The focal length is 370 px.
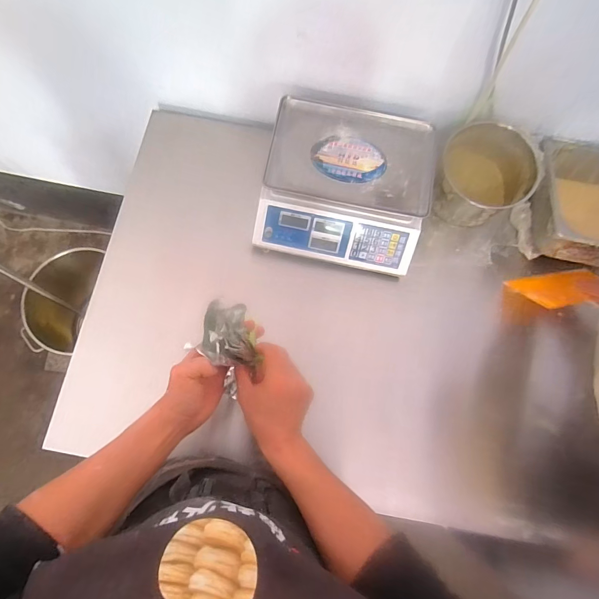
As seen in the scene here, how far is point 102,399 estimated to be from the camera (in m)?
0.73

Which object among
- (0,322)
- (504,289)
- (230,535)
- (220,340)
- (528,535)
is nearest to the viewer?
(230,535)

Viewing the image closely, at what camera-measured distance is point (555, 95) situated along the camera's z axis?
34.88 inches

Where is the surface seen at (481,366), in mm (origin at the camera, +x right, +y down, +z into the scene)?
(448, 169, 968)

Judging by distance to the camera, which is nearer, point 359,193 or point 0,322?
point 359,193

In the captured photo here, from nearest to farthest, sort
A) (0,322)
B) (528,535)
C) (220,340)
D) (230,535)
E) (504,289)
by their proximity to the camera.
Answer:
(230,535)
(220,340)
(528,535)
(504,289)
(0,322)

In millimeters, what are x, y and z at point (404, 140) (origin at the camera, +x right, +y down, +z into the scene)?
(215, -330, 819)

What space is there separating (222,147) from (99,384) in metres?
0.54

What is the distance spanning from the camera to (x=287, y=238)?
2.643ft

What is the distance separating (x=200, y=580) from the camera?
28.3 cm

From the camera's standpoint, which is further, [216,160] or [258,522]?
[216,160]

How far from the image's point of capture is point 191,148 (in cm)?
73.2

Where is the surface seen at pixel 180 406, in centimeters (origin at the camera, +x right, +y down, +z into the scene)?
(-14.9, 13.3, 44.8)

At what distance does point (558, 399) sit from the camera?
34.54 inches

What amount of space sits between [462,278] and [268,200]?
504mm

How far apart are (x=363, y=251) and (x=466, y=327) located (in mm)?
362

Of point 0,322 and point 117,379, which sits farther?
point 0,322

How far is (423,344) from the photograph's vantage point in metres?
1.00

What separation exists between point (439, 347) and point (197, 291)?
0.63 meters

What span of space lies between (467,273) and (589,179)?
0.35 m

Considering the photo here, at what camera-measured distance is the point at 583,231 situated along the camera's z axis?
38.01 inches

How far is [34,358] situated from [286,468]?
1517 millimetres

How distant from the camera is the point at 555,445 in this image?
0.88 metres
